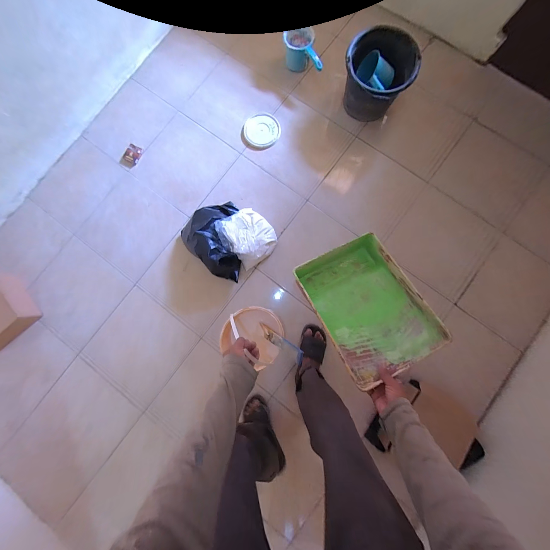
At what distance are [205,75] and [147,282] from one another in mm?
1103

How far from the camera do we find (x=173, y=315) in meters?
1.090

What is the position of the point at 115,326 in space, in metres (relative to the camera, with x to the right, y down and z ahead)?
(-0.761, 0.246, 1.109)

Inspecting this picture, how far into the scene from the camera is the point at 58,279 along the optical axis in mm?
1139

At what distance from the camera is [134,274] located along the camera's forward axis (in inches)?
43.71

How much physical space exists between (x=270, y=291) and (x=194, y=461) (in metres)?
0.813

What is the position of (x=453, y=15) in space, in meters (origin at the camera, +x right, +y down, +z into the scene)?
(0.868, -1.260, 1.128)

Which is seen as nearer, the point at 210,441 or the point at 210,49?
the point at 210,441

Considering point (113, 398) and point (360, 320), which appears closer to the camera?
point (360, 320)

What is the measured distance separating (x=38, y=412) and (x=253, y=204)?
1424mm

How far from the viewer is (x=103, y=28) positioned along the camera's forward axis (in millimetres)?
1020

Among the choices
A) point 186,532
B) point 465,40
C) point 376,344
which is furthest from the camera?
point 465,40

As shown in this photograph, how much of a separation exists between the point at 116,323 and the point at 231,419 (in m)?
0.995

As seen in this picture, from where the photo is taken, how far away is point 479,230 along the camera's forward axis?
1.107m

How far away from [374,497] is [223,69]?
171.9 centimetres

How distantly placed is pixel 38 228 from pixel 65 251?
196mm

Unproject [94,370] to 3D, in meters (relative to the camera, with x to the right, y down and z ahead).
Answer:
(-0.845, 0.447, 1.092)

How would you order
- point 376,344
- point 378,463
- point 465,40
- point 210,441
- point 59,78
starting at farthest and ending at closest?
point 465,40 > point 59,78 > point 378,463 > point 376,344 > point 210,441

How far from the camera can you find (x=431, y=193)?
1.168m

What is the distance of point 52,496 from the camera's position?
1.020m

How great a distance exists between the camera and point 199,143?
3.871ft

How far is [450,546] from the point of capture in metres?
0.293

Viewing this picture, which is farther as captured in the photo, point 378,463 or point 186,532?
point 378,463
